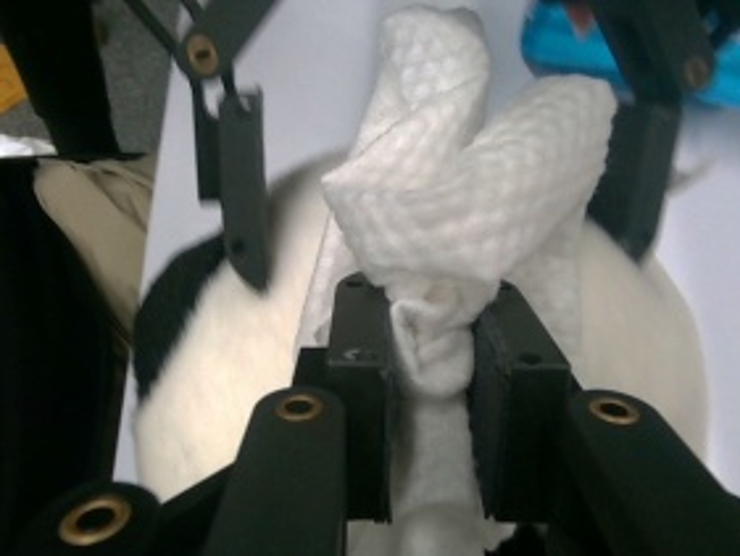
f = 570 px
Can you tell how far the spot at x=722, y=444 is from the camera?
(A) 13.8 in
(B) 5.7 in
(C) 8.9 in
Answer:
(C) 8.9 in
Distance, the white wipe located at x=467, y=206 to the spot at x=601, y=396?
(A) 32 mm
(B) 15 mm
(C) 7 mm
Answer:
(A) 32 mm
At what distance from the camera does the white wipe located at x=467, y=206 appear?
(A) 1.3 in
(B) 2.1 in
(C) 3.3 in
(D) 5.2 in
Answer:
(C) 3.3 in
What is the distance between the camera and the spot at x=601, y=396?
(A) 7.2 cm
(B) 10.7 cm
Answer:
(A) 7.2 cm
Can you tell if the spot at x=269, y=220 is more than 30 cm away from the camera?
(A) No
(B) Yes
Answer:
(A) No
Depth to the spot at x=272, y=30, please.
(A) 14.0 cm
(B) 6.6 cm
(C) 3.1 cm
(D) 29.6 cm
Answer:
(D) 29.6 cm
